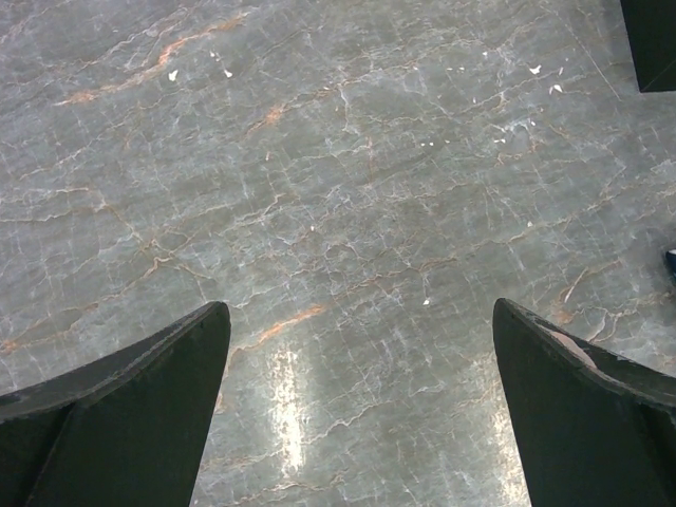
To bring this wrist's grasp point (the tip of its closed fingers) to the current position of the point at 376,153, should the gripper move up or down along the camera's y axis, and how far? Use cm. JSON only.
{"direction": "up", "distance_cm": 10.2}

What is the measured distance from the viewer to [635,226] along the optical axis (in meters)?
0.355

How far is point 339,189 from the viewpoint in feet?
1.219

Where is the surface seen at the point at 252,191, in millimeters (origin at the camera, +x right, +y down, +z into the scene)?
(-68, -50, 374)

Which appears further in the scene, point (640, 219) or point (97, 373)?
point (640, 219)

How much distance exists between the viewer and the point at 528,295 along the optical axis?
0.347 meters

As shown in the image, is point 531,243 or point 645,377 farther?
point 531,243

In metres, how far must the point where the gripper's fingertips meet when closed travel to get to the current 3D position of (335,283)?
0.207

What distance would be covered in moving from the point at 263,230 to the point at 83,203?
0.148 meters

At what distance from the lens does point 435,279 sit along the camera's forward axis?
1.156ft

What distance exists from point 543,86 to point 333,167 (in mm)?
197

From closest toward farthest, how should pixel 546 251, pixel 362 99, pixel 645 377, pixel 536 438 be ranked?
1. pixel 645 377
2. pixel 536 438
3. pixel 546 251
4. pixel 362 99

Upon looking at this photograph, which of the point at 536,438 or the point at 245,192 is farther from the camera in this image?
the point at 245,192

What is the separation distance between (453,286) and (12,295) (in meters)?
0.341

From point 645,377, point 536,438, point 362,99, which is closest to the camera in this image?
point 645,377

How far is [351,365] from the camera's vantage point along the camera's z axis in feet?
1.121

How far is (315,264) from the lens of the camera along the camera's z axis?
14.14 inches

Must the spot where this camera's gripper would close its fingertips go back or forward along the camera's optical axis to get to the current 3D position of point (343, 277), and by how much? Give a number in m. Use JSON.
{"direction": "forward", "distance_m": 0.207}

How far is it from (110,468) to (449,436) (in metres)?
0.291

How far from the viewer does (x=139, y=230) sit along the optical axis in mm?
371

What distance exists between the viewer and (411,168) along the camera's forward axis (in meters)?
0.373

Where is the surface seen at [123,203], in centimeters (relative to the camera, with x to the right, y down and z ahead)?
(-17.2, -4.0, 37.7)

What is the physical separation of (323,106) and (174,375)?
32.1 cm

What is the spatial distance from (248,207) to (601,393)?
322 millimetres

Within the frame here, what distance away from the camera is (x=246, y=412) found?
0.338m

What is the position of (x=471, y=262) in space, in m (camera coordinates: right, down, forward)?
(0.106, 0.007, 0.354)

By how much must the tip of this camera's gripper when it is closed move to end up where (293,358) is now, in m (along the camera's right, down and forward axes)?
(-0.040, 0.060, 0.196)
